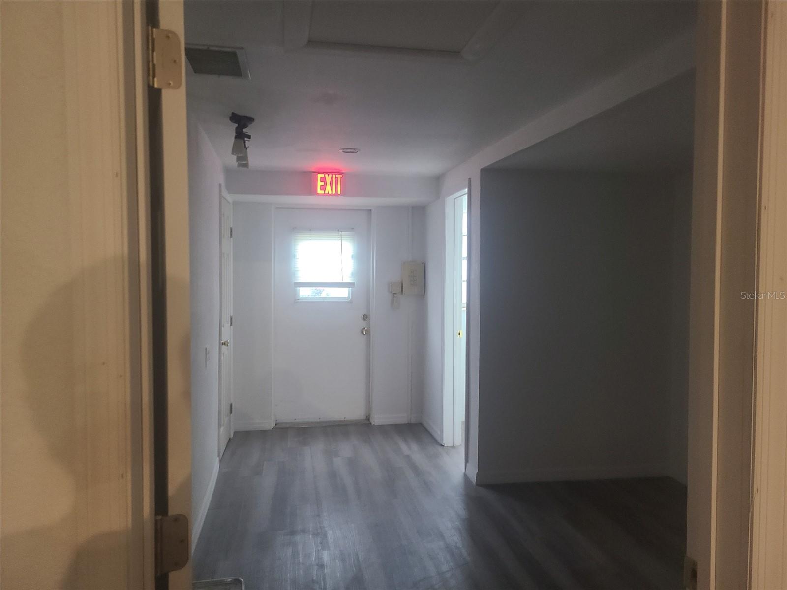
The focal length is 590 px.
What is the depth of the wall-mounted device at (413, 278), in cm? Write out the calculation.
Endpoints: (413, 260), (413, 295)
Actual size: about 33.5 cm
Size in pixels = 295 - 260 = 35 px
Distance = focal length * actual size / size in pixels = 590 * 33.5 / 35 = 564.7 cm
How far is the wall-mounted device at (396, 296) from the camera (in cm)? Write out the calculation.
Endpoints: (395, 280), (395, 309)
Actual size: about 27.4 cm
Size in pixels = 309 - 280 = 29 px
Distance = focal length * actual size / size in pixels = 590 * 27.4 / 29 = 557.4 cm
